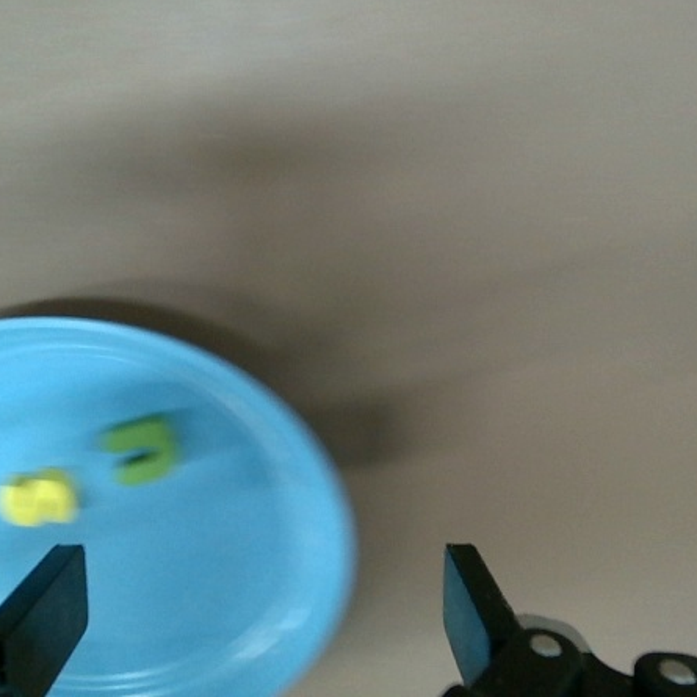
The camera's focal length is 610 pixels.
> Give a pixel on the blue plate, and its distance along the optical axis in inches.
(144, 556), 9.5 inches
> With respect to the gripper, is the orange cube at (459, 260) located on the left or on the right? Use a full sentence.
I don't see any orange cube in this image.
